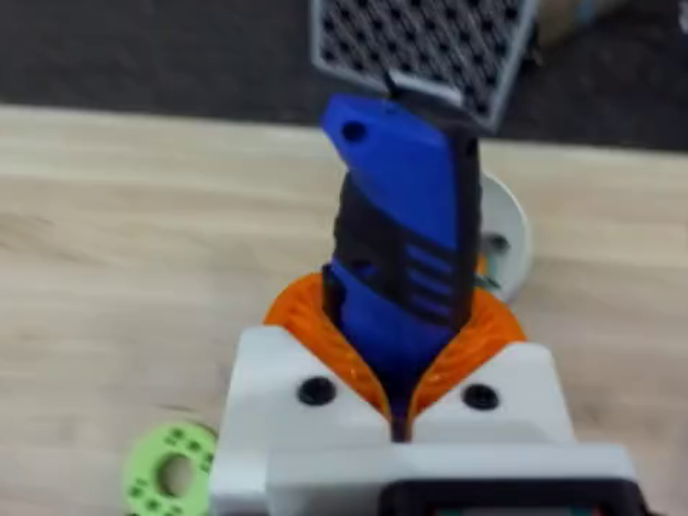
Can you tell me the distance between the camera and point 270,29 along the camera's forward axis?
187.3 centimetres

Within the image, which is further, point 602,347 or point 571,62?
point 571,62

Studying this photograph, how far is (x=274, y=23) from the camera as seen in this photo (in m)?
1.879

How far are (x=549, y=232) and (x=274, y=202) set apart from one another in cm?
30.8

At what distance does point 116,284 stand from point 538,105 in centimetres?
148.9

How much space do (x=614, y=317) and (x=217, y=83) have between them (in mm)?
1601

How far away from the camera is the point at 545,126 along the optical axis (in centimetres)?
163.5

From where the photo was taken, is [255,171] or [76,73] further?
[76,73]

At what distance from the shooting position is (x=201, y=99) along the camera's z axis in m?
1.787

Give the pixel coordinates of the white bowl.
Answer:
(503, 245)

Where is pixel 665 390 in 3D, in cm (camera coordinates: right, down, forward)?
(32.1, 13.3, 50.1)

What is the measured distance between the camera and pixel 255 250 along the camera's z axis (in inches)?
22.71

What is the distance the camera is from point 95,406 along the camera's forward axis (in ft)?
1.746

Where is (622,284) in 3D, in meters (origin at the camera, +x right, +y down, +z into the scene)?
(0.299, 0.029, 0.541)

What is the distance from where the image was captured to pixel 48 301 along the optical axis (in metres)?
0.571

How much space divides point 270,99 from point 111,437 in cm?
144.0

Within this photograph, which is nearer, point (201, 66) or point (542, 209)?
point (542, 209)

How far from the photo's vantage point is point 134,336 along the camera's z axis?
55.4cm
